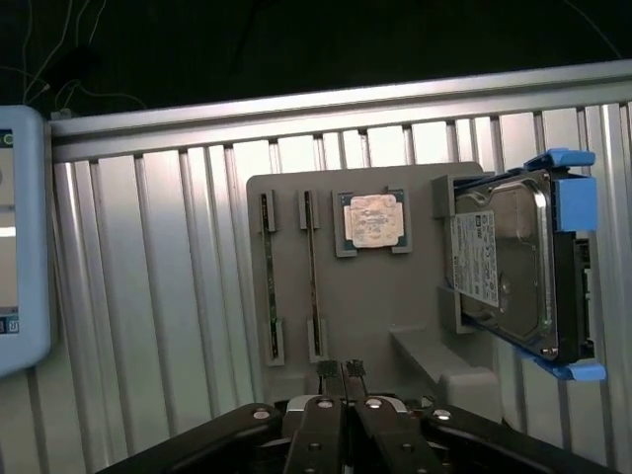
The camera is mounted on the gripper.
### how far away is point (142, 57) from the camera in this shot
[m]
1.129 meters.

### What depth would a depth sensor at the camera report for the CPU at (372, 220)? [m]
0.322 meters.

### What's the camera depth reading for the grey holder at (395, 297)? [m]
0.337 meters.

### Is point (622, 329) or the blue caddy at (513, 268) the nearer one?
The blue caddy at (513, 268).

